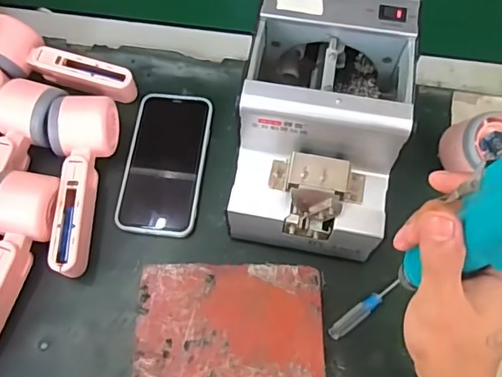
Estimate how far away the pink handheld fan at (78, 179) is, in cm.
47.2
